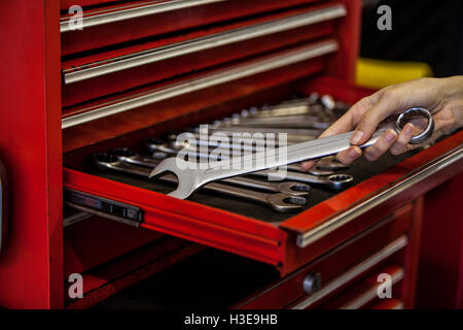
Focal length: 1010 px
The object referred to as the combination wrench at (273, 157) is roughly 0.4 m long.
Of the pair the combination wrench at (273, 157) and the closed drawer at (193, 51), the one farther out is the closed drawer.
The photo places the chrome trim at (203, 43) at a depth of 1.6 m.
